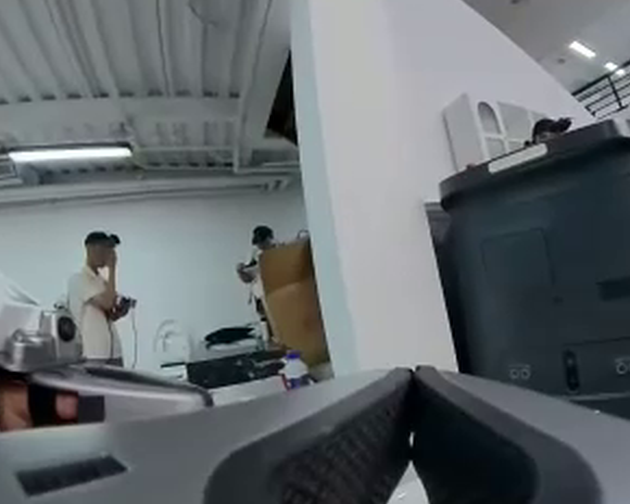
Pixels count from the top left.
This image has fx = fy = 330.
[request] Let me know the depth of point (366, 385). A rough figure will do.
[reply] ~0.10 m.
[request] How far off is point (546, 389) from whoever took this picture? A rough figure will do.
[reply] ~0.56 m.
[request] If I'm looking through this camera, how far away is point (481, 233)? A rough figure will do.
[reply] ~0.69 m.
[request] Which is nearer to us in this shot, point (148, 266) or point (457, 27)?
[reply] Point (457, 27).
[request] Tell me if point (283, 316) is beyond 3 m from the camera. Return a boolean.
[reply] False
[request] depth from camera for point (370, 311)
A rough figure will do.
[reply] ~0.68 m.
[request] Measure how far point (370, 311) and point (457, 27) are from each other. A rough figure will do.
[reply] ~2.75 m.
